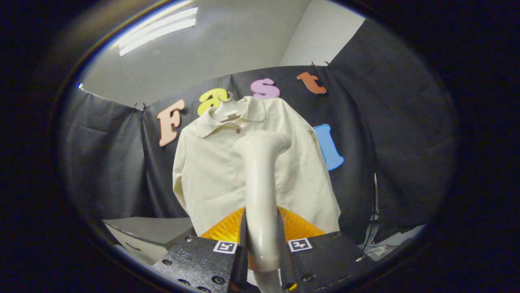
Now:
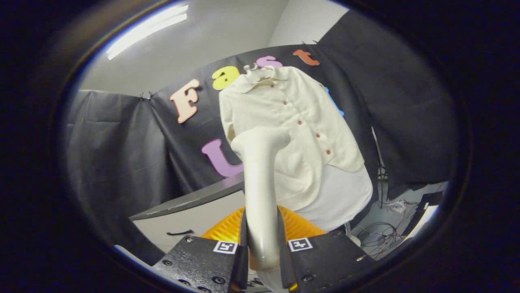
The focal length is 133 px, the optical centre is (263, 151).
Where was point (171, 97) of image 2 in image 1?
[158, 115]
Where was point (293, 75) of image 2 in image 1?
[275, 114]
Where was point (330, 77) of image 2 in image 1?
[336, 110]
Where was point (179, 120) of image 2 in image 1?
[160, 143]
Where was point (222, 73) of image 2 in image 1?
[210, 96]
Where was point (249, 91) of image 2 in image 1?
[207, 134]
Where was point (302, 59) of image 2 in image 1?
[306, 84]
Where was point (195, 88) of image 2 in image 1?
[180, 111]
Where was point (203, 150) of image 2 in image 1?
hidden
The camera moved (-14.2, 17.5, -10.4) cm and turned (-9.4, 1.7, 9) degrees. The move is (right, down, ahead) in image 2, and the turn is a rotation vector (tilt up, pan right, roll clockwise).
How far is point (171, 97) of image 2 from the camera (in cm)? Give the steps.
In image 1: (158, 115)
Lens distortion: too large to triangulate
Depth by eye ≈ 78.7 cm
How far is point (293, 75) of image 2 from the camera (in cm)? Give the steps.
In image 1: (275, 114)
Lens distortion: too large to triangulate
Depth by eye ≈ 50.4 cm
